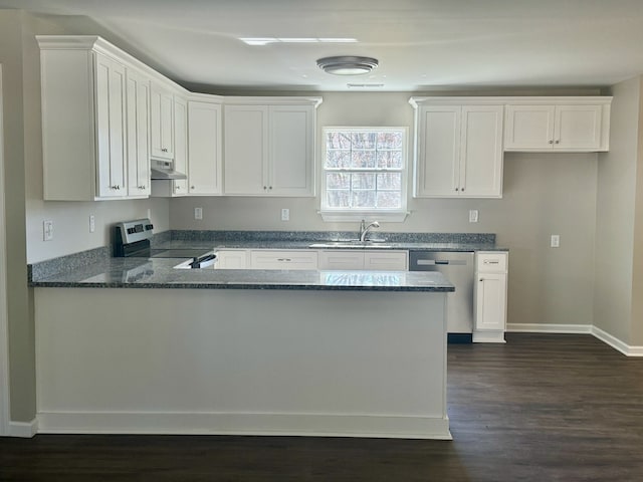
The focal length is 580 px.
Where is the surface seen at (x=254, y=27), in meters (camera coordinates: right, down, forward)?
(-0.42, -1.35, 3.67)

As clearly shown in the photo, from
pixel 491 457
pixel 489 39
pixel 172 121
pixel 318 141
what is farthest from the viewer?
pixel 318 141

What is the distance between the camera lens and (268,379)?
3.52 m

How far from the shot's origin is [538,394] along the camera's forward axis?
4270 millimetres

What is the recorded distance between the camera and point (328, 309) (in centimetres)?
348

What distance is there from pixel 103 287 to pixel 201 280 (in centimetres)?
57

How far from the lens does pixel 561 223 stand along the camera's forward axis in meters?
6.16

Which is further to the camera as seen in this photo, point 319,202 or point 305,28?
point 319,202

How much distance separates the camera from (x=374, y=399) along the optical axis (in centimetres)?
350

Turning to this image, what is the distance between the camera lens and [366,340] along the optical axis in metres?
3.49

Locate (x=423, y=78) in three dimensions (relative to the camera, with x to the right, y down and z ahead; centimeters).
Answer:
(95, -152, 545)

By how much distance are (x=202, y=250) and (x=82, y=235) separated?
1.36 metres

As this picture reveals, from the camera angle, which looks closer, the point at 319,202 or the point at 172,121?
the point at 172,121

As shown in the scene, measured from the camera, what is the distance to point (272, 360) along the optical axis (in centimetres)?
351

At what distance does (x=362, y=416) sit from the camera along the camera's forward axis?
350cm

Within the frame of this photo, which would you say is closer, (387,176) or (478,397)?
(478,397)

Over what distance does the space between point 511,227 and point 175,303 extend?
158 inches

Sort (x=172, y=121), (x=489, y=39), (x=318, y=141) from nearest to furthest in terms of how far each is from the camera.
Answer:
(x=489, y=39)
(x=172, y=121)
(x=318, y=141)

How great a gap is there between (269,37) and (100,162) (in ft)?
4.54

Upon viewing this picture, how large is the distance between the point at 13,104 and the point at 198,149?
2549 mm

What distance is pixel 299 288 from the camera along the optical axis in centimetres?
336

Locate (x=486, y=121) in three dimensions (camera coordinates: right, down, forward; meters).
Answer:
(1.65, -1.20, 5.80)

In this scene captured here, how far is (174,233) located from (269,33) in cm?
309
